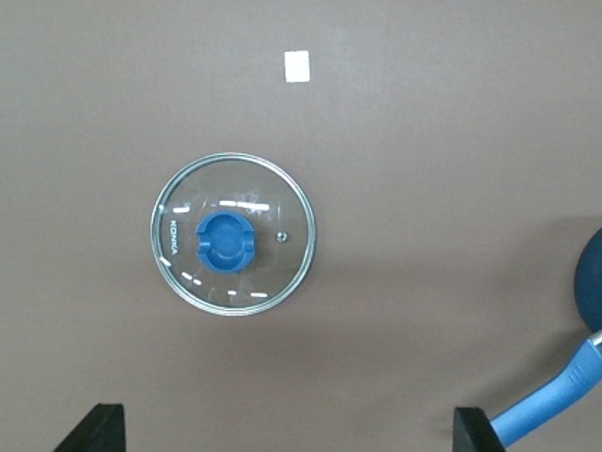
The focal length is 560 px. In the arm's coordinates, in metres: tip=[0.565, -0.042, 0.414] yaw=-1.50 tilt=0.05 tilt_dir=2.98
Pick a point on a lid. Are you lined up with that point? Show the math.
Lid: pixel (235, 234)
Spot straight below the gripper: (322, 212)
Offset right in the picture: about -0.081 m
Offset up in the picture: about -0.012 m
Picture right, in the arm's axes = (cos(yaw), sin(yaw)) = (cos(-1.50), sin(-1.50)) = (0.071, -0.997)
Picture up, in the arm's axes = (-sin(yaw), cos(yaw)) = (0.997, 0.071)
Move = offset right * picture right + offset up * picture up = -0.081 * (0.071, -0.997) + (-0.012) * (0.997, 0.071) = (-0.018, 0.080) m
Goal = tip + move = (0.565, -0.042) + (-0.018, 0.080) = (0.547, 0.038) m
Distance to move = sqrt((-0.018)^2 + 0.080^2) = 0.082 m
Lined up (within 0.02 m)? 0.082 >= 0.02, so no
